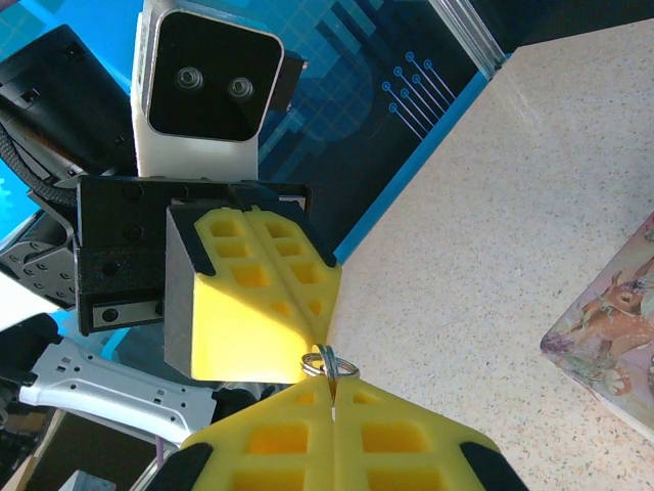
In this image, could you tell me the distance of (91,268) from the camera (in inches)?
5.71

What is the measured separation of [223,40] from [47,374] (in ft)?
1.431

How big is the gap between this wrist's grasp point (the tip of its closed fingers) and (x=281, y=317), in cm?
2.7

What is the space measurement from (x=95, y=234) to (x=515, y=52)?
33.07 inches

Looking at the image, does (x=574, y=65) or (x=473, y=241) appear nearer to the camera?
(x=473, y=241)

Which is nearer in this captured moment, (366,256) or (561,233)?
(561,233)

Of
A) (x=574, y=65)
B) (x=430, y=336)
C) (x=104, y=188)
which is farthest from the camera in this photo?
(x=574, y=65)

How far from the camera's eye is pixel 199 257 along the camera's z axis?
0.117 meters

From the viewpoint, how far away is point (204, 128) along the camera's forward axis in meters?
0.146

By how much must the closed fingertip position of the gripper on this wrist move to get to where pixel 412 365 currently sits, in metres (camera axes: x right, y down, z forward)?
(0.104, 0.111, 0.408)

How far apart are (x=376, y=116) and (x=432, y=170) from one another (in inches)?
6.67

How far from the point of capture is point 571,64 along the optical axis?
24.05 inches

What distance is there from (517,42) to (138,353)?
0.938 metres

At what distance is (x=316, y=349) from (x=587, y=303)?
273 mm

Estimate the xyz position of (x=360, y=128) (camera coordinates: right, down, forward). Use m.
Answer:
(0.063, -0.240, 0.793)

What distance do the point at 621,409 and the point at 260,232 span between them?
0.253 metres

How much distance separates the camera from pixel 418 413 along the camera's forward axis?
0.073 meters

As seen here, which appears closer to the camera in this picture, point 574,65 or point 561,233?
point 561,233

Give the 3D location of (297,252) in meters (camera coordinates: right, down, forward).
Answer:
(-0.011, 0.001, 0.140)

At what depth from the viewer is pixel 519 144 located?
0.593m

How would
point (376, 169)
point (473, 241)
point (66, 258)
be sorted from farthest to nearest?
point (376, 169)
point (473, 241)
point (66, 258)

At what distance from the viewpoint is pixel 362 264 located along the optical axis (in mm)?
720

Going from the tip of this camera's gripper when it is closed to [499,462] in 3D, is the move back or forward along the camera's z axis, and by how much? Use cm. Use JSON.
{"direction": "back", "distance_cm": 3.5}

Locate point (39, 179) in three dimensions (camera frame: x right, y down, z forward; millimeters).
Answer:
(-154, -37, 211)

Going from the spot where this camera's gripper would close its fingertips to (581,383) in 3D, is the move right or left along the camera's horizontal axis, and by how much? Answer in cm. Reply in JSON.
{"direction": "right", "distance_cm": 17.0}

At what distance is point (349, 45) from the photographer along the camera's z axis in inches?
29.12

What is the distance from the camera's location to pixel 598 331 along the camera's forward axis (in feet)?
0.917
